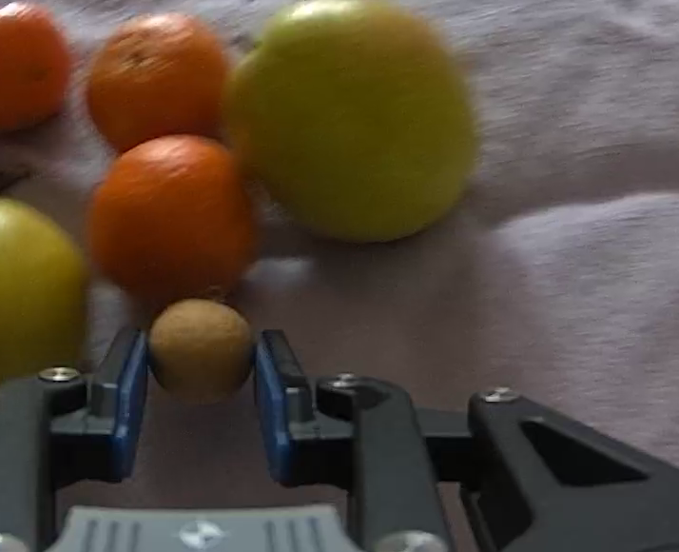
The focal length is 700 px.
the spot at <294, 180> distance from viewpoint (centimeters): 18
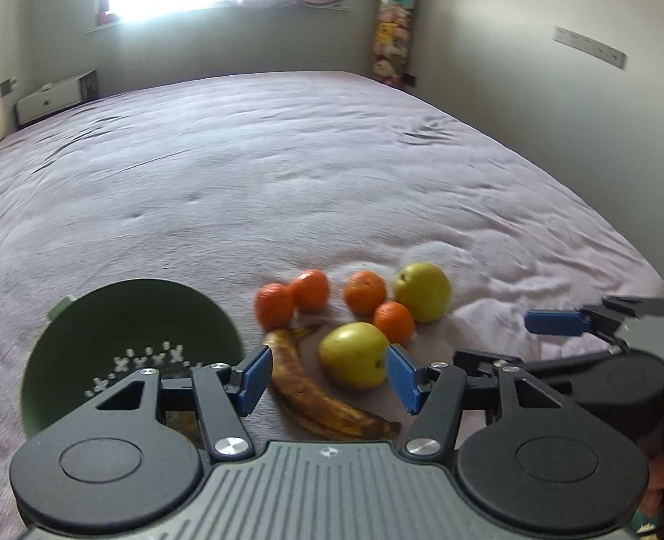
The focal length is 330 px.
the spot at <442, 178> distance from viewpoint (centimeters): 62
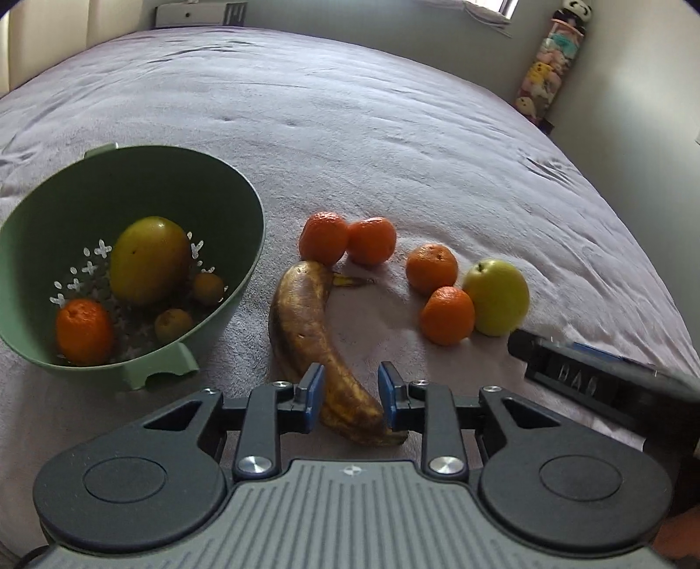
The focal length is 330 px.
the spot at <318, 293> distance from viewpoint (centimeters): 22
